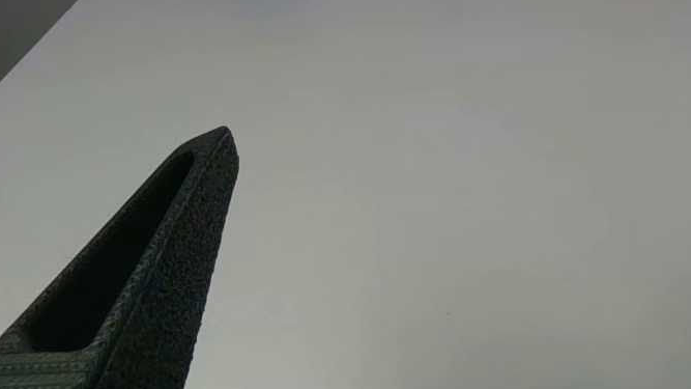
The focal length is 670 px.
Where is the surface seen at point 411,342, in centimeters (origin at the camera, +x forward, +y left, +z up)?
(25.1, -2.6, -5.5)

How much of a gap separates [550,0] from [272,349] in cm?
30.0

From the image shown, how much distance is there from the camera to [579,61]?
0.369m

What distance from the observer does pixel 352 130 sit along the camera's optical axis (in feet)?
1.151

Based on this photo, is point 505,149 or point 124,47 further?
point 124,47

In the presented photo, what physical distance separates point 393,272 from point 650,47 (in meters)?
0.220

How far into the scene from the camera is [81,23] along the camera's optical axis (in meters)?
0.482

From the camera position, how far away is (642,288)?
0.249 meters

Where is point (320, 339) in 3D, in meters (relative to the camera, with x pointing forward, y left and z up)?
(0.259, 0.008, -0.054)

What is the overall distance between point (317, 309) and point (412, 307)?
3.8cm

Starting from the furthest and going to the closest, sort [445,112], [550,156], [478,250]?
[445,112] > [550,156] > [478,250]

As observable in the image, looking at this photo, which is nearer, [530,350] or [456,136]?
[530,350]

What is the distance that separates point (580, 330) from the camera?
0.792ft

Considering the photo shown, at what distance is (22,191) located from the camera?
1.152ft

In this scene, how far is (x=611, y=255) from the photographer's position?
26.4 cm

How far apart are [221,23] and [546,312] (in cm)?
30.5

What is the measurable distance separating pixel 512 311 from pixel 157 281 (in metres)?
0.186

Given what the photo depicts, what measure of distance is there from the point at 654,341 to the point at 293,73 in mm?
253

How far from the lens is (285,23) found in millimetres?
446

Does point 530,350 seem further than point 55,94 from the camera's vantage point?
No

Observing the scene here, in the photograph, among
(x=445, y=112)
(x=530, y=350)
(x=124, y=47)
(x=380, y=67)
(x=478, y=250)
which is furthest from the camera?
(x=124, y=47)

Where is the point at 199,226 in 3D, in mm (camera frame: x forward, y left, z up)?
(106, 22, -5)

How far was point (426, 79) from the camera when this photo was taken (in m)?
0.377
